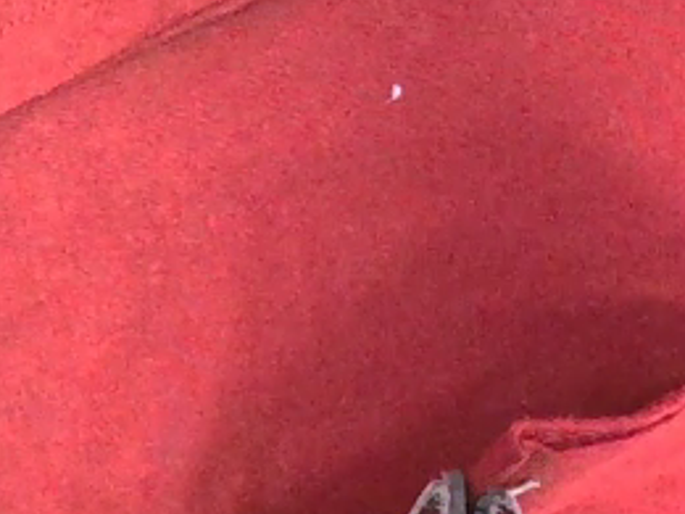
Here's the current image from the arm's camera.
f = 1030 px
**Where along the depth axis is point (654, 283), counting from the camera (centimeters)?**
25.1 centimeters

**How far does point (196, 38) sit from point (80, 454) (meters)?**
0.100 meters

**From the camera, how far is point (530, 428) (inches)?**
9.5 inches

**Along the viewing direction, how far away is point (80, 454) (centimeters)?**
24.9 centimeters

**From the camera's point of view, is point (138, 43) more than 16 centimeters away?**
yes

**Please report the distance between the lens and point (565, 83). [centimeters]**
23.0 centimeters

